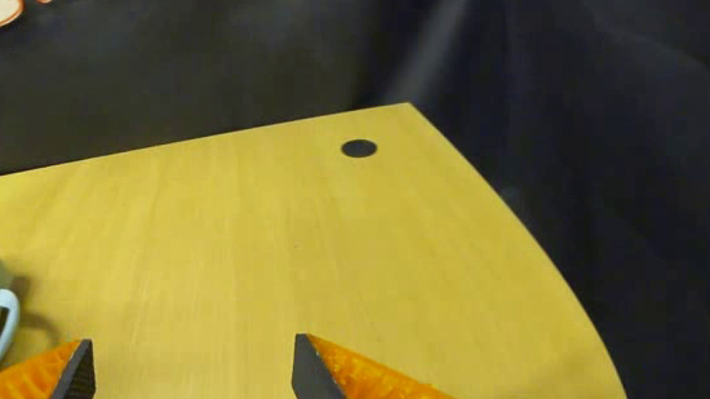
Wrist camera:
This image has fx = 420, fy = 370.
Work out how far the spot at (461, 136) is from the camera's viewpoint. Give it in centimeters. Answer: 93.6 centimeters
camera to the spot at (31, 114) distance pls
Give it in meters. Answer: 0.616 meters
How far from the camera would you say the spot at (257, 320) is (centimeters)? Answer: 39.7 centimeters
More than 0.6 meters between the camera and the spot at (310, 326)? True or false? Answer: false
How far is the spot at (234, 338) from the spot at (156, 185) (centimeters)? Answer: 36.3 centimeters
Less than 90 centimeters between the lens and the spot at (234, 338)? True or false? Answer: true
